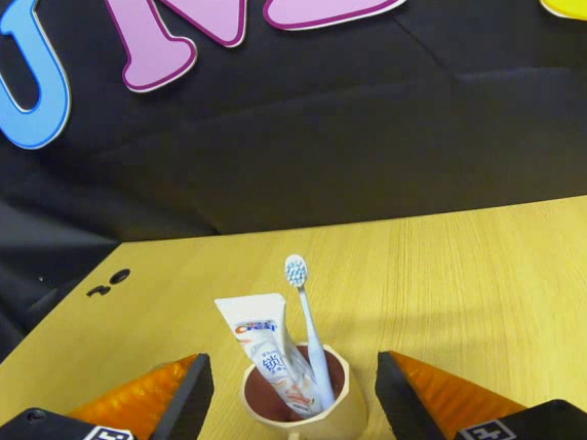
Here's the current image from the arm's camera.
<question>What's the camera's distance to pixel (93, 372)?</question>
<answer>14.6 inches</answer>
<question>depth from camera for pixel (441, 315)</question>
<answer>11.8 inches</answer>
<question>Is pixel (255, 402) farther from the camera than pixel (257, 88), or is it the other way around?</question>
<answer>Pixel (257, 88)</answer>
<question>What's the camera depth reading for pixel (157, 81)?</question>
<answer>14.5 inches</answer>
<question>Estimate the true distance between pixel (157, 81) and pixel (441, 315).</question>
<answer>18.0 inches</answer>
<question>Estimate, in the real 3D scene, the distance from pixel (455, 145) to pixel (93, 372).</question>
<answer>23.9 inches</answer>
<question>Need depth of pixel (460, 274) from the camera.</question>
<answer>13.3 inches</answer>
